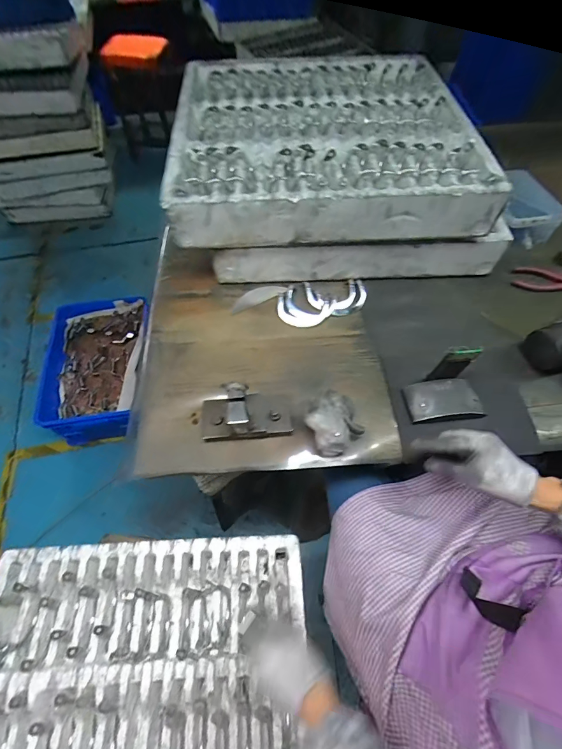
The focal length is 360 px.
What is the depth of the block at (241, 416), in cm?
51.2
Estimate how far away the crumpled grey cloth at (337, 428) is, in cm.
51.9
